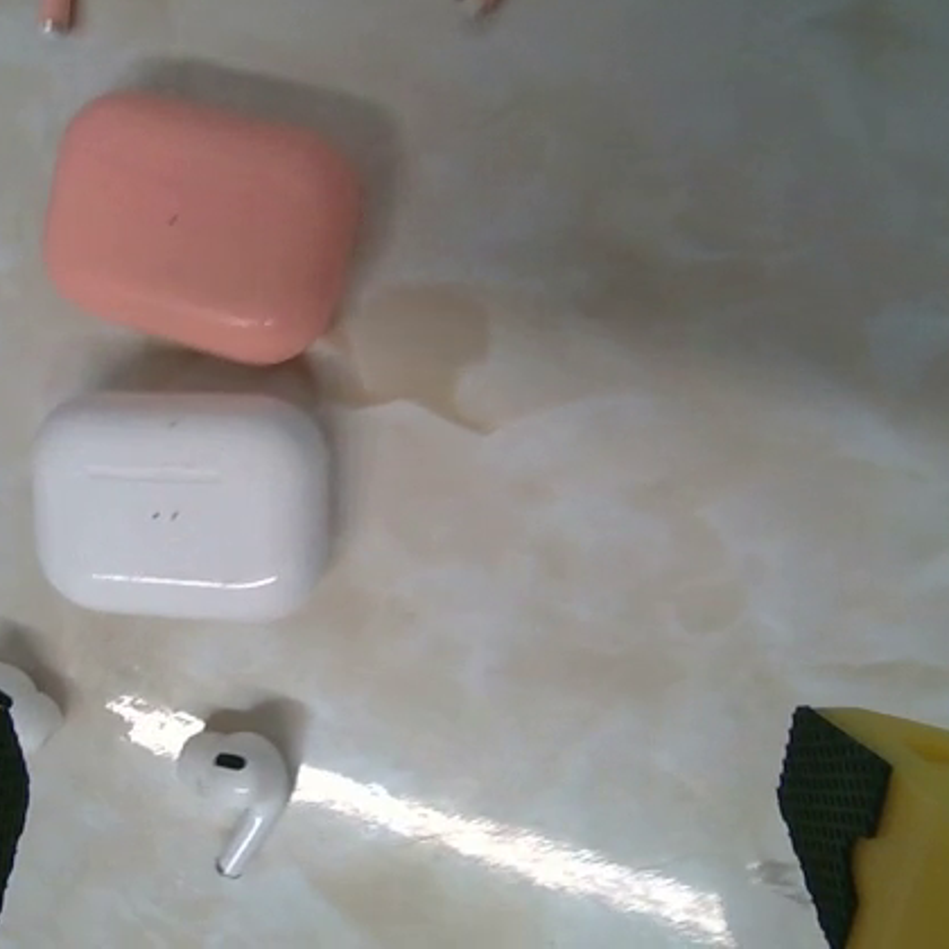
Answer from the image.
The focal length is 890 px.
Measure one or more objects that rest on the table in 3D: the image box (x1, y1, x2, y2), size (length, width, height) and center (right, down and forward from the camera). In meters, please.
- pink earbud case: [45, 93, 362, 364], [0.057, 0.043, 0.021], [-0.051, -0.047, 0.166] m
- white earbud case: [34, 393, 330, 621], [0.056, 0.043, 0.019], [-0.057, 0.006, 0.174] m

